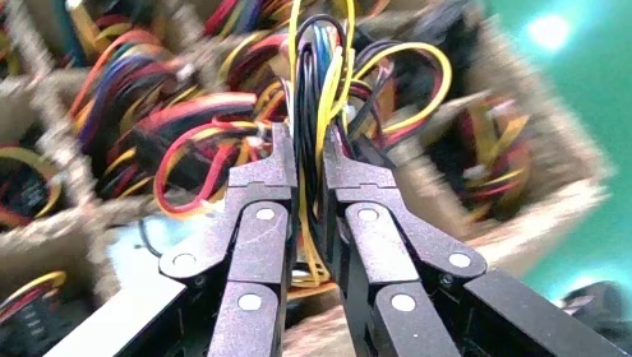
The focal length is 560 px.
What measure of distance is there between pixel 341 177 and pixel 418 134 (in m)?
0.249

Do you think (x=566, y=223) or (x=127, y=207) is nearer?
(x=127, y=207)

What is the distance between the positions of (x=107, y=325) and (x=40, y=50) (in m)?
0.247

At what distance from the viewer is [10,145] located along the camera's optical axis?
0.930ft

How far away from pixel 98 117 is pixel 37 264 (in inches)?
3.00

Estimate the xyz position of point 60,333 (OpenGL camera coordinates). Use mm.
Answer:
(-111, -67, -238)

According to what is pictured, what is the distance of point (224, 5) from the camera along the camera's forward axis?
0.347 metres

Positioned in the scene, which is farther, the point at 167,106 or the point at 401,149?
the point at 401,149

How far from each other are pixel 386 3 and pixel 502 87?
0.327 ft

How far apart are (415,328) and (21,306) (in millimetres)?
190

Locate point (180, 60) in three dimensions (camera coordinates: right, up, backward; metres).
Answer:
(-0.075, 0.065, -0.299)

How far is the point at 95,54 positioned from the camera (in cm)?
29.0

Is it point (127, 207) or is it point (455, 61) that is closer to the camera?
point (127, 207)

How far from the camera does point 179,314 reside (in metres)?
0.094

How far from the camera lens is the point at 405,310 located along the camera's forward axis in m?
0.090

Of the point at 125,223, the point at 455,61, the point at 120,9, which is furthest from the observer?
the point at 455,61

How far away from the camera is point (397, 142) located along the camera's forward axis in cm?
34.6

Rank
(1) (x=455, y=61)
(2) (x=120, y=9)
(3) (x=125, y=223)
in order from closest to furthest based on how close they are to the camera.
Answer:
1. (3) (x=125, y=223)
2. (2) (x=120, y=9)
3. (1) (x=455, y=61)

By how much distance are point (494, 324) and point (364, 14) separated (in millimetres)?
343

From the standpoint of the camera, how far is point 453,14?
36.2 cm

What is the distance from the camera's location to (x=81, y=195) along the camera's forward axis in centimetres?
25.9

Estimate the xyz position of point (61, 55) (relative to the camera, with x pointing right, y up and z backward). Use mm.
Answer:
(-149, 72, -310)

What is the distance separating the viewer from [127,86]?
0.881 ft
